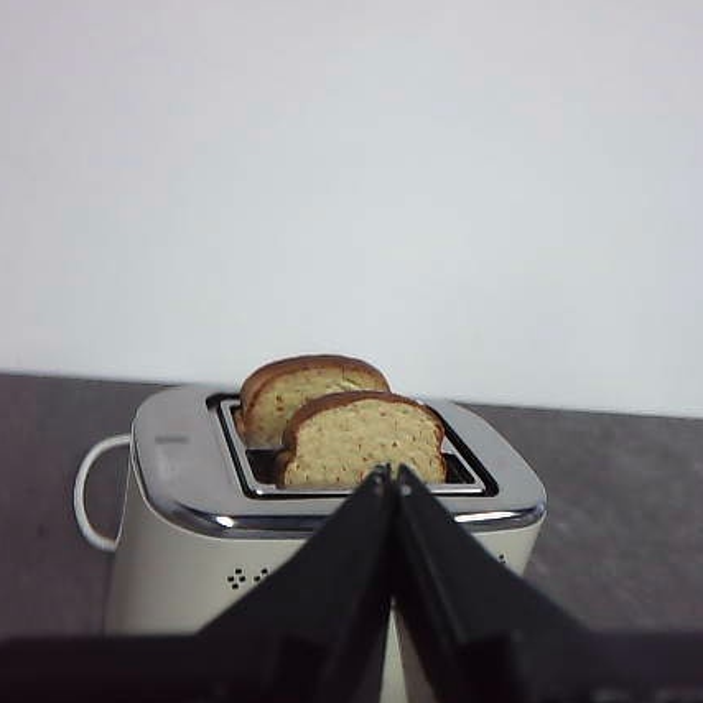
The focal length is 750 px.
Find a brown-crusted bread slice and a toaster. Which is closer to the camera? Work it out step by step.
Brown-crusted bread slice: pixel (348, 433), depth: about 43.1 cm
Toaster: pixel (208, 524), depth: about 37.4 cm
Depths: 37.4 < 43.1
Closer to the camera: toaster
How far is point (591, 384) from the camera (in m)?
1.10
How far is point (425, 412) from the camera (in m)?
0.45
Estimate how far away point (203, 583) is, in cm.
38.3
